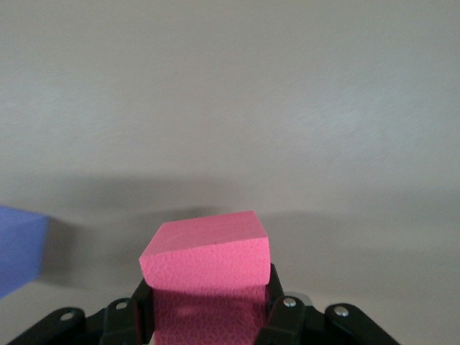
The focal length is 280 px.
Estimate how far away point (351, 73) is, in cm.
24.4
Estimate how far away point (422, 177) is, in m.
0.249
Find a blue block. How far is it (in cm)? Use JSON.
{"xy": [23, 229], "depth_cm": 23.8}
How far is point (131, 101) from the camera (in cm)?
25.2
